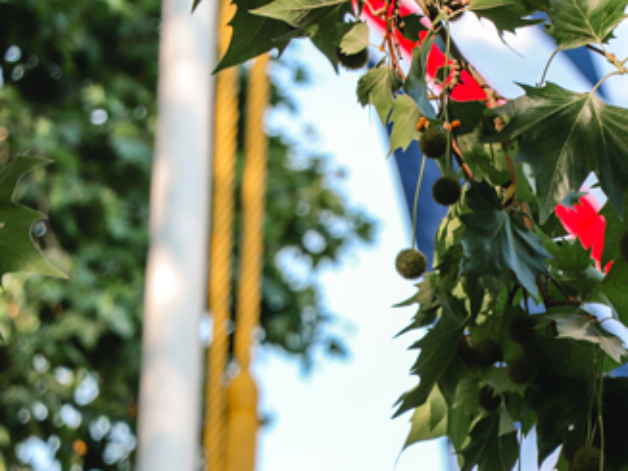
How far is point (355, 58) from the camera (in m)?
4.485
